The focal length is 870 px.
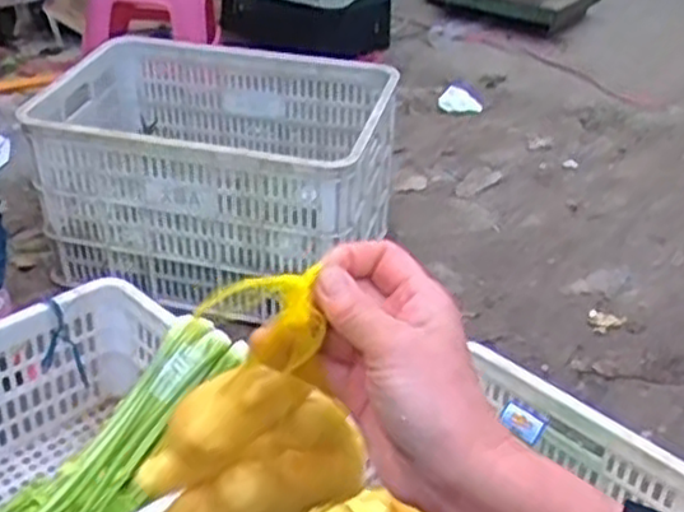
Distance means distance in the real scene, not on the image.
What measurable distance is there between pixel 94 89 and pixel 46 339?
0.669m

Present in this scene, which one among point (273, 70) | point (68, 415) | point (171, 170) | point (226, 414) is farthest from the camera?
point (273, 70)

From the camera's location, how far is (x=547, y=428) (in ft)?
3.839

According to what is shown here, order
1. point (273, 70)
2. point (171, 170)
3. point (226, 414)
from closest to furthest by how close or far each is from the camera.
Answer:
point (226, 414)
point (171, 170)
point (273, 70)

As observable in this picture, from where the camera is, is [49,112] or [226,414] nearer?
[226,414]

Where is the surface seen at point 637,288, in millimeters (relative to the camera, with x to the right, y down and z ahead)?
(539, 59, 1618)

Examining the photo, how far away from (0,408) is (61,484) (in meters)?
0.246

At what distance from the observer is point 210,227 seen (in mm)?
1504

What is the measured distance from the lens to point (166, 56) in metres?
1.797

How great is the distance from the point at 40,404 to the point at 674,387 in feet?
3.258

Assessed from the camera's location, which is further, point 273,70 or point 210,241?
point 273,70

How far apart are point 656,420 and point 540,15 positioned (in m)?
1.725

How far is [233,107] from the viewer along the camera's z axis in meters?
1.848

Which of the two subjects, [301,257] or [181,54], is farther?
[181,54]

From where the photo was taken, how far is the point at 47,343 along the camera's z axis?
124.2 cm

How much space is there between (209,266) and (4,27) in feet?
4.458

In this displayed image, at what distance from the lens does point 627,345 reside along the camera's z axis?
4.967 ft

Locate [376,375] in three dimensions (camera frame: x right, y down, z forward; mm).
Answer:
(15, 51, 378)

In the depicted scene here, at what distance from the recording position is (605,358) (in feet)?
4.874

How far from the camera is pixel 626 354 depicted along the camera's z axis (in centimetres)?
149.0

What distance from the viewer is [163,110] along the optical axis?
1.870m

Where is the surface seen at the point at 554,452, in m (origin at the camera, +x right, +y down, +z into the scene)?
(0.286, 0.265, 1.186)

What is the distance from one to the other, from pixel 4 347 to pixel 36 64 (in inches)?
55.68
